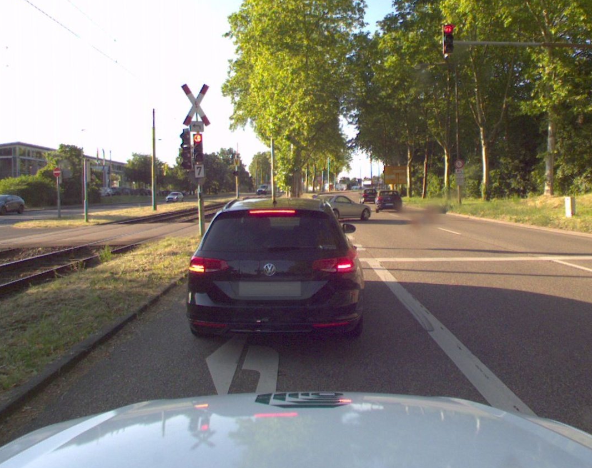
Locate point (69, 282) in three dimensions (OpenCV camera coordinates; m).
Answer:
(-3.59, 0.73, 8.59)

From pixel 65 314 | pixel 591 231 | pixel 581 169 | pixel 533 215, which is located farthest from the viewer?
pixel 581 169

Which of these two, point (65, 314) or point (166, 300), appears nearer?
point (65, 314)

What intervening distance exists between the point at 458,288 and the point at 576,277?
2.41m

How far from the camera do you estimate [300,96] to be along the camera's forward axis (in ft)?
111

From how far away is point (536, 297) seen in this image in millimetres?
7532

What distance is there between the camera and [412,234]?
1825 cm

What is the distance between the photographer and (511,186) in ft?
167

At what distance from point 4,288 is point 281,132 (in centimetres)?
3340

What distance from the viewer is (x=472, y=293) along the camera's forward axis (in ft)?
26.0

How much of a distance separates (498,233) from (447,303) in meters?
12.1

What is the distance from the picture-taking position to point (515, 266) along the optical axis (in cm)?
1060

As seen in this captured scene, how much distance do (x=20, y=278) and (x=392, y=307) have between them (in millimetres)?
7581

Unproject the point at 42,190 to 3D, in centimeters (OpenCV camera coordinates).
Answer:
(-3015, -519, 6349)

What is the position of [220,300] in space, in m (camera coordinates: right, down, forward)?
(-0.69, 0.58, 4.95)

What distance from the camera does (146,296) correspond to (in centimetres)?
747

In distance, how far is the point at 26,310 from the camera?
658 centimetres

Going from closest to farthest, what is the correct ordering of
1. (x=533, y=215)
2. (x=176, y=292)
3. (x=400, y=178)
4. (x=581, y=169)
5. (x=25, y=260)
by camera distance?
1. (x=176, y=292)
2. (x=25, y=260)
3. (x=533, y=215)
4. (x=581, y=169)
5. (x=400, y=178)

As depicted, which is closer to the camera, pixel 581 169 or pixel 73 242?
pixel 73 242

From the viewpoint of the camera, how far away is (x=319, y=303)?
4.89 m

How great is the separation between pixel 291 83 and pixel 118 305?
29220 mm

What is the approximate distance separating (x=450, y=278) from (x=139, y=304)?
5161 millimetres

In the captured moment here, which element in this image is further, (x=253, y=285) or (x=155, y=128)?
(x=155, y=128)
